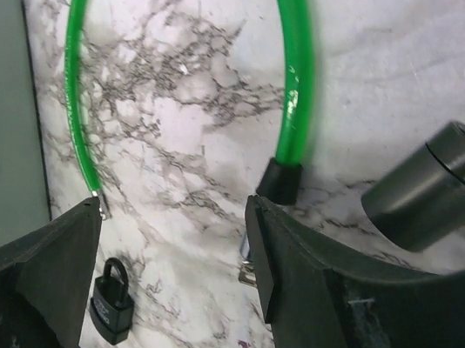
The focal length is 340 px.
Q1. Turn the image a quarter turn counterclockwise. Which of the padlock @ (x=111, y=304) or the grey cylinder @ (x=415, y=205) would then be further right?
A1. the padlock

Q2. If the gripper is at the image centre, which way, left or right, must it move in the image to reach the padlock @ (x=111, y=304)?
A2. left

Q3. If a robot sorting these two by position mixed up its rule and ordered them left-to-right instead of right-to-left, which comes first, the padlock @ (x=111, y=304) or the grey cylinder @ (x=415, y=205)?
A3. the padlock

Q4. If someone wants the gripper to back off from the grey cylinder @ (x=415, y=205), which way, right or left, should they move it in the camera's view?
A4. left

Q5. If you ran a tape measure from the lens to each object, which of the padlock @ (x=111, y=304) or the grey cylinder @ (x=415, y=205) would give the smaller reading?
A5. the grey cylinder

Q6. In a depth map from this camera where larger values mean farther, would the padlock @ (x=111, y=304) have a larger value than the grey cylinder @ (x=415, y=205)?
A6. yes

